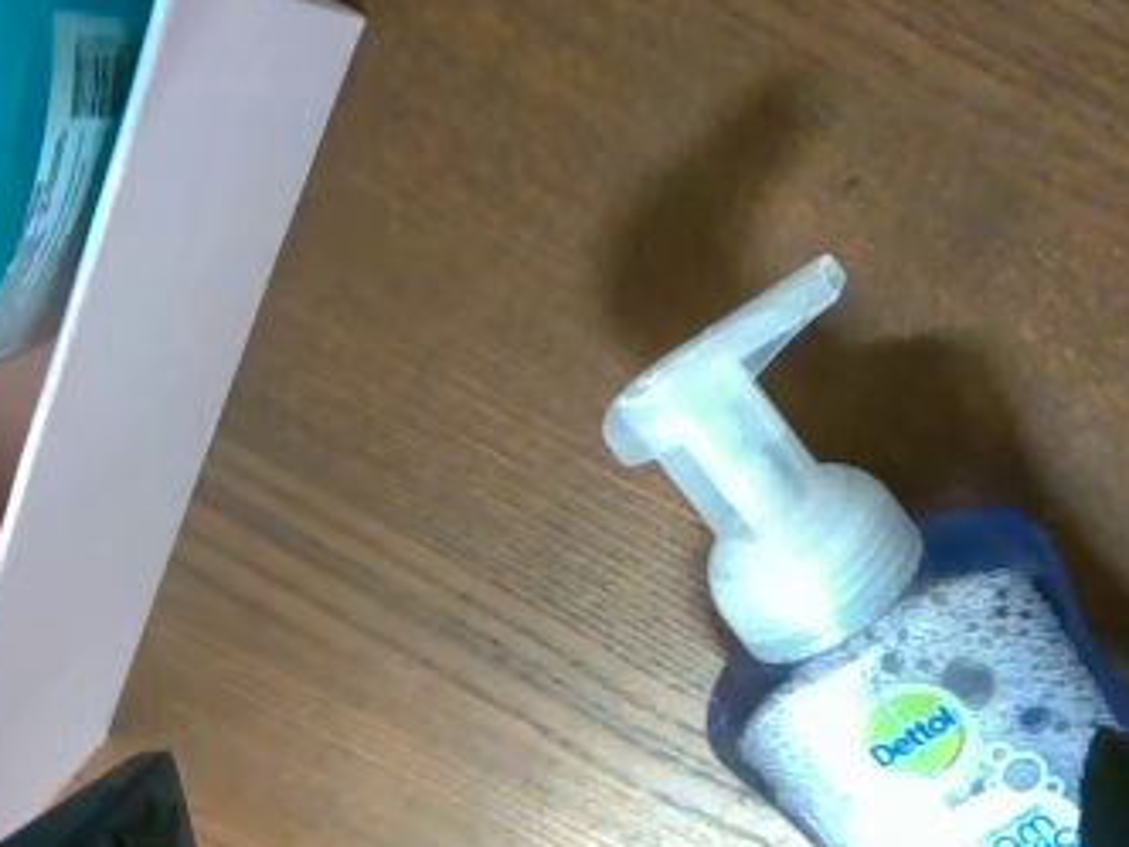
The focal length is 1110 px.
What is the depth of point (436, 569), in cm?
26.0
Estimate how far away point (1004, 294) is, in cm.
23.4
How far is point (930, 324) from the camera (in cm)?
23.7
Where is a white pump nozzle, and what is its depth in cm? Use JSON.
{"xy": [817, 535], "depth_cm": 21.3}
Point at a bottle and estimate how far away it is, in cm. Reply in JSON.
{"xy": [923, 688], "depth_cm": 20.7}
